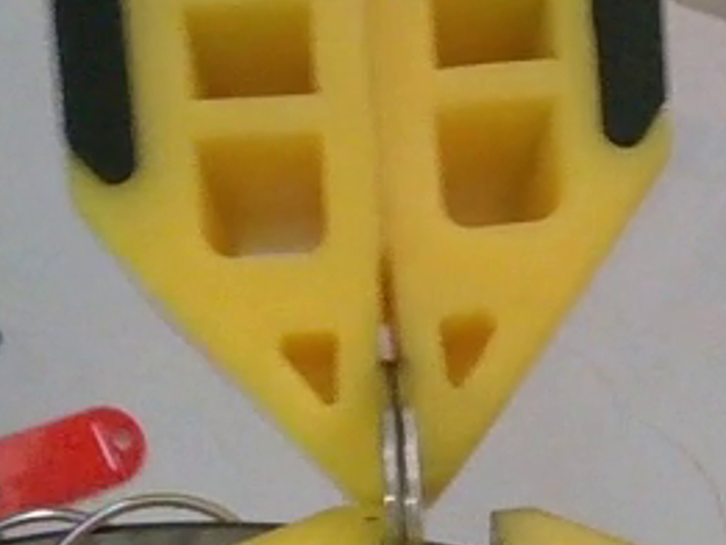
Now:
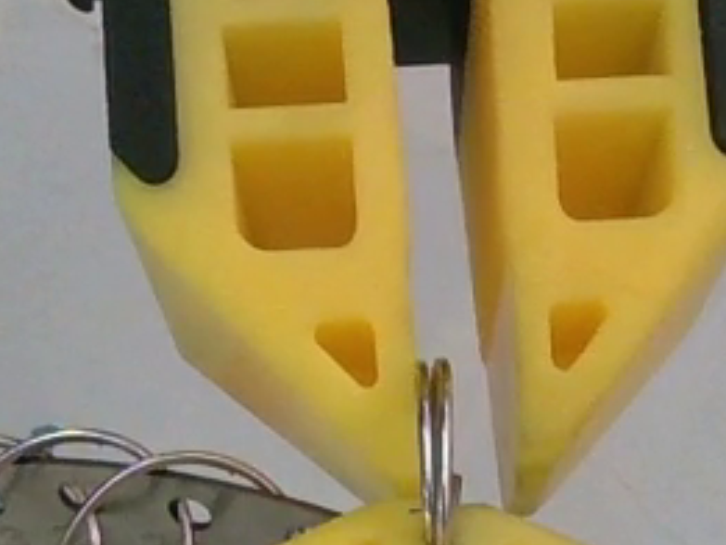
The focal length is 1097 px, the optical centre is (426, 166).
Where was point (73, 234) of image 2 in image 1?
[13, 127]
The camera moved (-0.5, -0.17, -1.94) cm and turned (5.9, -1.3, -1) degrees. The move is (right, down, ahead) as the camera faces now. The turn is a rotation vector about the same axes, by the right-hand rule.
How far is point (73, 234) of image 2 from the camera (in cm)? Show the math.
Same point in image 1: (13, 127)
Lens distortion: small
With the camera's turn undone = (13, 127) rotated by (-5.9, 1.3, 1) degrees = (40, 233)
Parallax in x = 40 - 73 = -33 px
Pixels from centre = 40 - 426 = -386 px
Depth = (focal length * move right - pixels from centre * move ahead) / parallax = (1097 * (-0.5) - (-386) * (-1.94)) / (-33) = (-548.5 - 748.84) / (-33) = -1297.34 / (-33) = 39.3 cm
